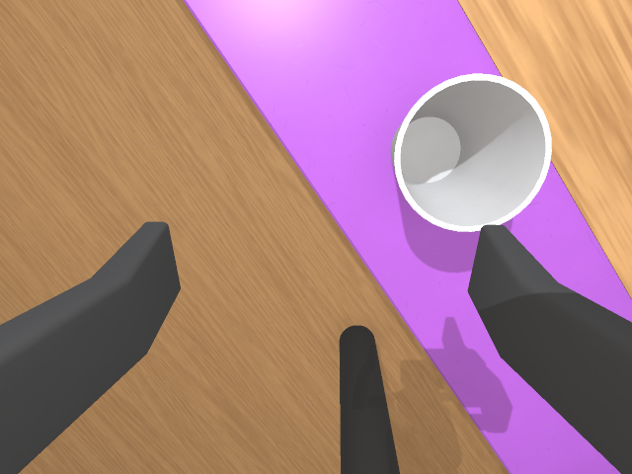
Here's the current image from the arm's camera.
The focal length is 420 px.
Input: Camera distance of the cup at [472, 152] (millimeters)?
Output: 290 mm
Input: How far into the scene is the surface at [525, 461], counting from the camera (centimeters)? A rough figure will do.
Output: 37 cm
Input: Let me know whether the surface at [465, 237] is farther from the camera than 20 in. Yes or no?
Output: no
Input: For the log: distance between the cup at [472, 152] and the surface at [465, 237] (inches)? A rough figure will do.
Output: 3 in
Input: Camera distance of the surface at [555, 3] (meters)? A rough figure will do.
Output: 0.29 m
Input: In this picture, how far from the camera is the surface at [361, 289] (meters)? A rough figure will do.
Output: 1.02 m
